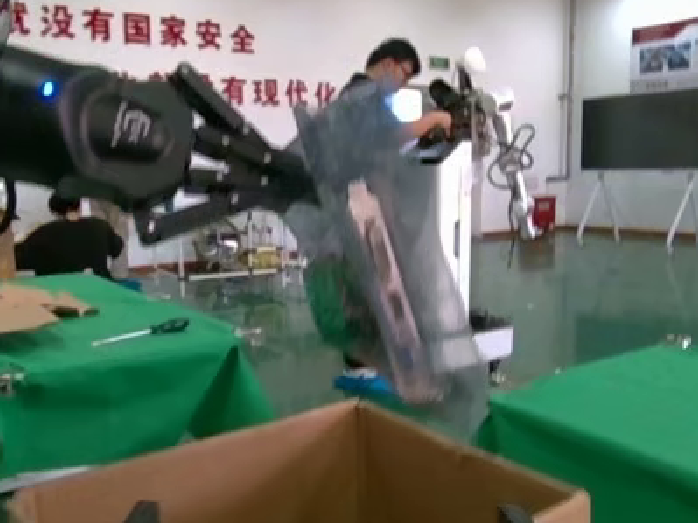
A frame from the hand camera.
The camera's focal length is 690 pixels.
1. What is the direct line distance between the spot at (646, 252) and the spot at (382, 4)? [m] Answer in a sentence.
The spot at (646, 252) and the spot at (382, 4) sit about 3.88 m from each other.
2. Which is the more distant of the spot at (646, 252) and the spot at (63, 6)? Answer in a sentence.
Between the spot at (646, 252) and the spot at (63, 6), the greater distance from the camera belongs to the spot at (646, 252).
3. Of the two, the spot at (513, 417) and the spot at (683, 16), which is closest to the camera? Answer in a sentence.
Of the two, the spot at (513, 417) and the spot at (683, 16), the one nearest the camera is the spot at (513, 417).
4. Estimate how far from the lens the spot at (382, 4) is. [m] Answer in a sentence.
The camera is separated from the spot at (382, 4) by 7.75 m.
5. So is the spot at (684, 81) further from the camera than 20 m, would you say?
no
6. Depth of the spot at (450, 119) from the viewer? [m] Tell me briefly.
The spot at (450, 119) sits 3.34 m from the camera.
